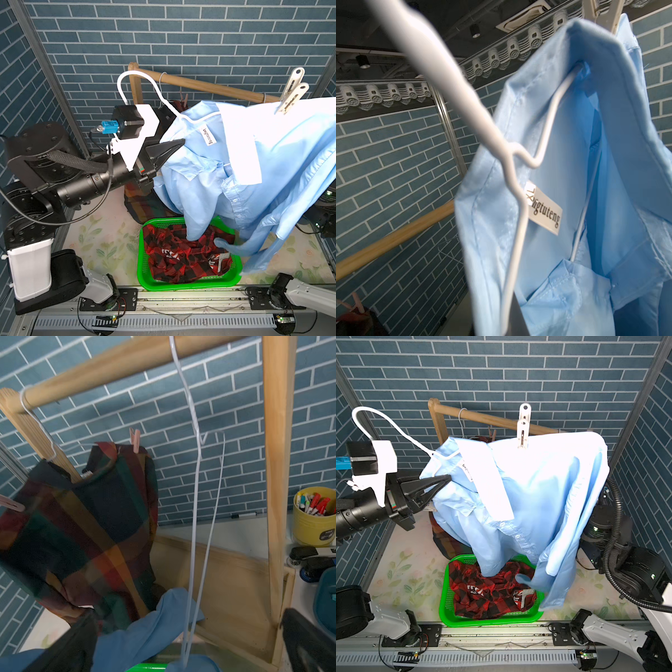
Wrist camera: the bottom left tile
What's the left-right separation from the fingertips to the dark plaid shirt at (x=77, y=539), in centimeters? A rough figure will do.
left: 25cm
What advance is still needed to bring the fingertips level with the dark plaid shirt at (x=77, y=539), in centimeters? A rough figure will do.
29cm
